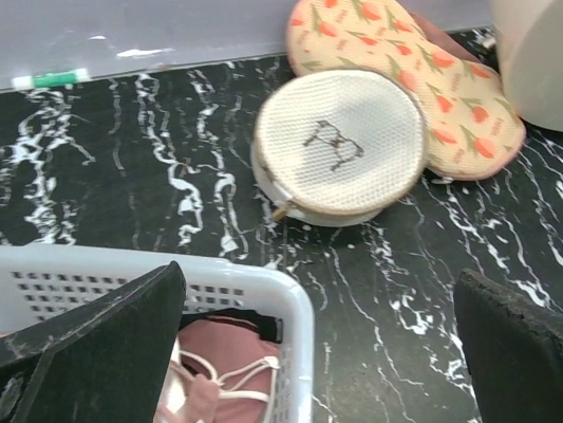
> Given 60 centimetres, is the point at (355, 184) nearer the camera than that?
Yes
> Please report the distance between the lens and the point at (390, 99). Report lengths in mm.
434 millimetres
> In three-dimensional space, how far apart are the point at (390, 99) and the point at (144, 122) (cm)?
28 centimetres
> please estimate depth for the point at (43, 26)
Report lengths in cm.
53 centimetres
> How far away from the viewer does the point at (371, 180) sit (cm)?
41 centimetres
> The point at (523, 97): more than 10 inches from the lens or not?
Yes
